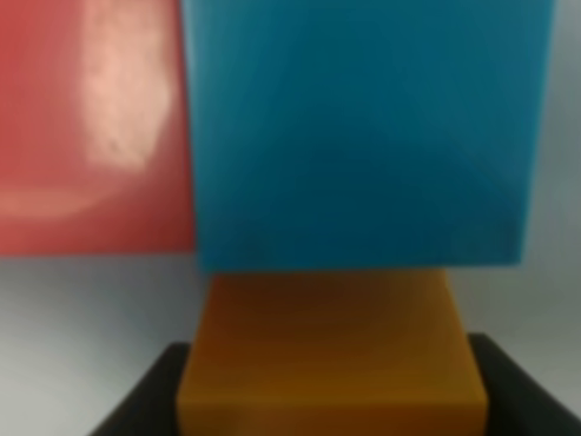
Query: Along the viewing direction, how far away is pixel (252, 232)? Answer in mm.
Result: 82 mm
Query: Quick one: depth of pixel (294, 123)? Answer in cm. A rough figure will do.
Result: 8 cm
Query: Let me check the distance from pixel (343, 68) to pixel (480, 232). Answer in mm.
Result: 25 mm
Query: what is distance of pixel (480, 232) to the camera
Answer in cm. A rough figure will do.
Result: 8 cm
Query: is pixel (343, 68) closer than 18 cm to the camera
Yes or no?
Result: yes
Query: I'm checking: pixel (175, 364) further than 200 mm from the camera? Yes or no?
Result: no
